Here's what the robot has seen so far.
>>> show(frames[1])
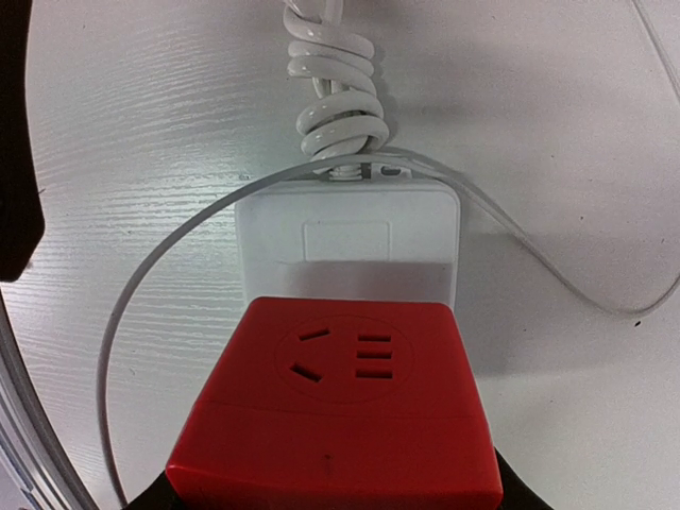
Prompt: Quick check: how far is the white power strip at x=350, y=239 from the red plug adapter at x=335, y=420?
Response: 7.0 cm

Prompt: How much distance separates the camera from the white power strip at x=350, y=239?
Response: 12.1 cm

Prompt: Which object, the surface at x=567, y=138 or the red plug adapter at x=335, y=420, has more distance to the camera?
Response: The surface at x=567, y=138

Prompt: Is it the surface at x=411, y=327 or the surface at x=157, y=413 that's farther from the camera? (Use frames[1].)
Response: The surface at x=157, y=413

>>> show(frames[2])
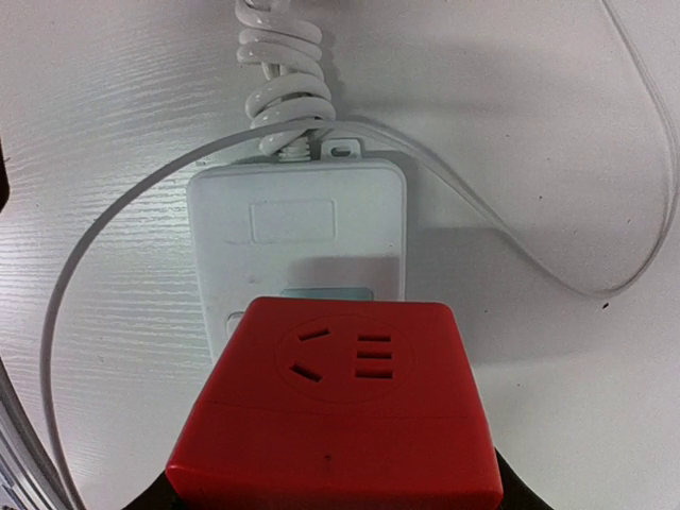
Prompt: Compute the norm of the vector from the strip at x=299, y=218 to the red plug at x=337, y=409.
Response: 7.4 cm

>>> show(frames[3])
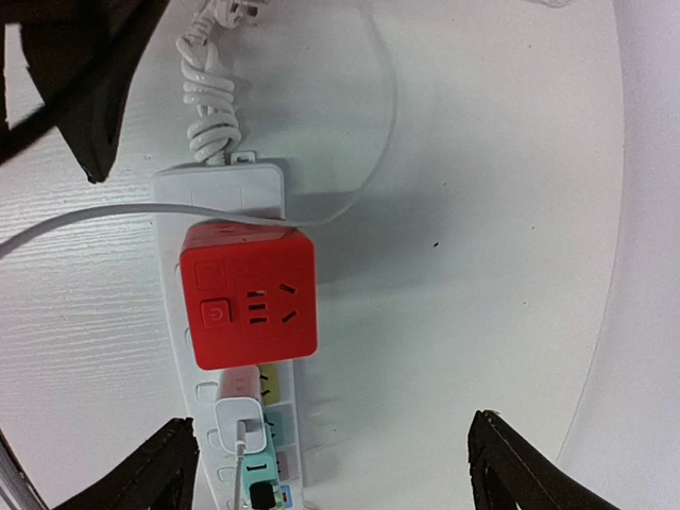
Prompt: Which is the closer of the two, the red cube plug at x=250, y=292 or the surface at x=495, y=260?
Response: The red cube plug at x=250, y=292

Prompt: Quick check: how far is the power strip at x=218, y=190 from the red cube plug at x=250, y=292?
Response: 7.4 cm

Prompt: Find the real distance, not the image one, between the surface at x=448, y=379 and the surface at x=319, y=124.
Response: 26.0 cm

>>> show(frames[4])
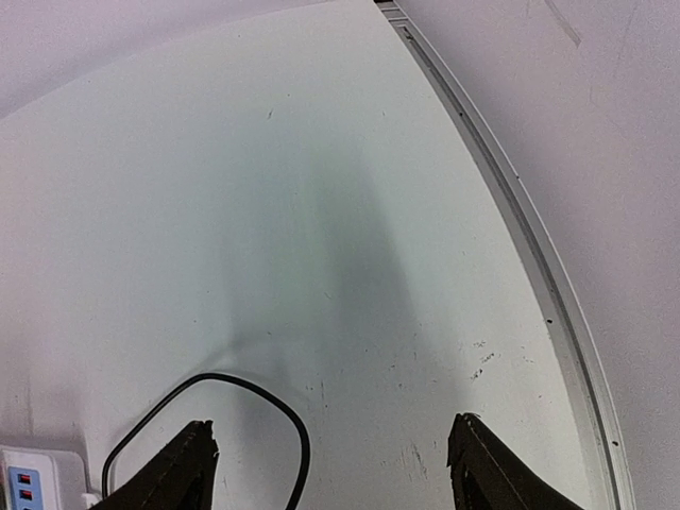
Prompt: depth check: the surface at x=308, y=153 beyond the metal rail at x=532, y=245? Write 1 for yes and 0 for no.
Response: 1

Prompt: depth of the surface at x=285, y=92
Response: 29.1 cm

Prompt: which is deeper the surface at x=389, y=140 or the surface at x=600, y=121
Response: The surface at x=389, y=140

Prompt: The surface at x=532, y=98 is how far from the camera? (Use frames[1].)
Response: 13.0 cm

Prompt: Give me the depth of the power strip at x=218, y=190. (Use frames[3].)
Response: 20.2 cm

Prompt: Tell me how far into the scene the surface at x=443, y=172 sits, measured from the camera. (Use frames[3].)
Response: 27.7 cm

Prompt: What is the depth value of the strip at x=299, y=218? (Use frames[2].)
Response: 12.3 cm

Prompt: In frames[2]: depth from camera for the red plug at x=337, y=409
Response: 6.3 cm

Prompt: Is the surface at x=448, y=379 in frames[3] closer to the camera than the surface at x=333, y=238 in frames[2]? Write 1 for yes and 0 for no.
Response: 0

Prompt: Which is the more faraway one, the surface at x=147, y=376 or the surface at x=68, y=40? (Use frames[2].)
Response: The surface at x=147, y=376

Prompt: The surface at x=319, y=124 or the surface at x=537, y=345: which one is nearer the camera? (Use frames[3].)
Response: The surface at x=319, y=124

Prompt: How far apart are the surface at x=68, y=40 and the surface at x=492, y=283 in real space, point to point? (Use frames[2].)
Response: 24.4 cm

